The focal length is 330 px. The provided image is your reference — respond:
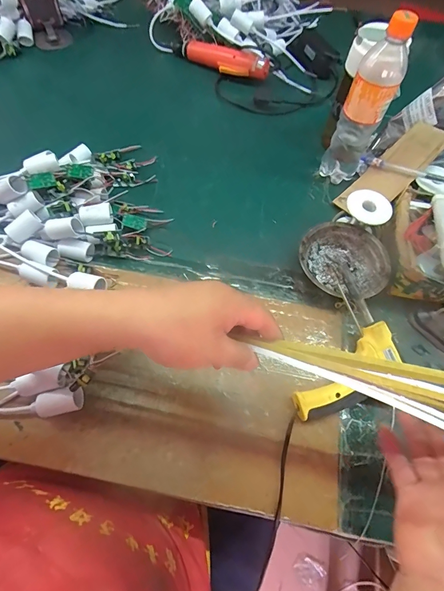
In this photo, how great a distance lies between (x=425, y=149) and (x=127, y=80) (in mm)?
715

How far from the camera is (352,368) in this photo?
279mm

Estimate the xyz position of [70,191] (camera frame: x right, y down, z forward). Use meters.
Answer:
(-0.228, -0.157, 0.494)

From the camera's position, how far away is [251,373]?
1.449 feet

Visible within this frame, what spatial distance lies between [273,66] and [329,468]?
2.402 ft

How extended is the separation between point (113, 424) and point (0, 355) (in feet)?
0.566

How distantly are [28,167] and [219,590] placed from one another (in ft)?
2.033

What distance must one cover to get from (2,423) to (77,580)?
0.199 metres

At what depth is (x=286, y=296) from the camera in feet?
1.568

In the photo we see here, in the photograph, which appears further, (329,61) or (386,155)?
(329,61)

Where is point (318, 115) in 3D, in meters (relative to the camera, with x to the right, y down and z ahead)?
(0.194, -0.360, 0.657)

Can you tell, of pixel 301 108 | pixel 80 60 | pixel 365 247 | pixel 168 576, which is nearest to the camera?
pixel 168 576

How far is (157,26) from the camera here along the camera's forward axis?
71.9 centimetres

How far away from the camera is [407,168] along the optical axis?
20.32 inches

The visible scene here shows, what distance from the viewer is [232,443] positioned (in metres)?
0.372

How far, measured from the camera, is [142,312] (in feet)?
0.810

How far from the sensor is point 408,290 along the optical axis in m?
0.460

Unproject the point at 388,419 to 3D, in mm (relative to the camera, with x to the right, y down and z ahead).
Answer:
(203, 151, 400)

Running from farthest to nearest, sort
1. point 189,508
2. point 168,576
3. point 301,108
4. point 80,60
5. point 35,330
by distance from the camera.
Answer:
1. point 80,60
2. point 301,108
3. point 189,508
4. point 168,576
5. point 35,330

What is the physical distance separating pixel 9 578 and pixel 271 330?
0.271 m

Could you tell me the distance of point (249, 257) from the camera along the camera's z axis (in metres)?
0.510

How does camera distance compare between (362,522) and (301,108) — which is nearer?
(362,522)

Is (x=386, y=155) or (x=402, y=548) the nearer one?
(x=402, y=548)
